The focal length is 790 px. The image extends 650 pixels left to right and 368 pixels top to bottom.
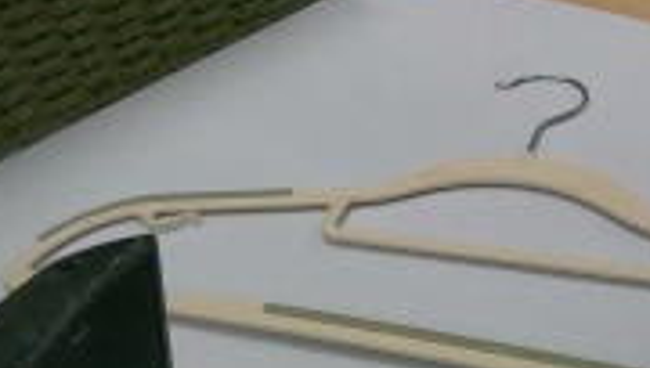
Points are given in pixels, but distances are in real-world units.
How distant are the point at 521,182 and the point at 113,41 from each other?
260 millimetres

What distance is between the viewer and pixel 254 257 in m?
0.347

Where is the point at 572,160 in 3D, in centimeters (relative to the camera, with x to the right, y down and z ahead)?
(11.6, -1.1, 35.6)

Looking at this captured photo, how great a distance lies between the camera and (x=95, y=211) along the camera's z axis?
398mm

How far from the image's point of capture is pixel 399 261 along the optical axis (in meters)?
0.325

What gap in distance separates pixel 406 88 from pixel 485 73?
4.5 cm

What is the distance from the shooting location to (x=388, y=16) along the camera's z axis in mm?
522

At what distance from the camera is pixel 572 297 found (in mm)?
287

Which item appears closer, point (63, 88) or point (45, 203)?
point (45, 203)

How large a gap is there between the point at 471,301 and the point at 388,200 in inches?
3.10

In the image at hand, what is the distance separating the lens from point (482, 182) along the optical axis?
35.4 cm

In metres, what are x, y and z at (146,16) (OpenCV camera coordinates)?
(-0.102, -0.098, 0.488)

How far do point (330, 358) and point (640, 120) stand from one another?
0.198 meters

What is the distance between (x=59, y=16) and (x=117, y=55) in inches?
1.55

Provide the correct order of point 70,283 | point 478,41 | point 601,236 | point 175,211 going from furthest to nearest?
1. point 478,41
2. point 175,211
3. point 601,236
4. point 70,283

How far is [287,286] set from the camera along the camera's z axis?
32.7 centimetres

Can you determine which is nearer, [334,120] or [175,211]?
[175,211]

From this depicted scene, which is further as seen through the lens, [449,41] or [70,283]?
[449,41]

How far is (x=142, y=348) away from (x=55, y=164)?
14.86 inches

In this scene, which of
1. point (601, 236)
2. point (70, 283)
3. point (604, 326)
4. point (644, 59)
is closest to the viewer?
point (70, 283)

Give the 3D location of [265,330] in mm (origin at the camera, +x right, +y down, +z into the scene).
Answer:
(-22, 56, 308)

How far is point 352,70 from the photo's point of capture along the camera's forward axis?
469 mm

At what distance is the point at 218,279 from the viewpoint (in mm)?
340
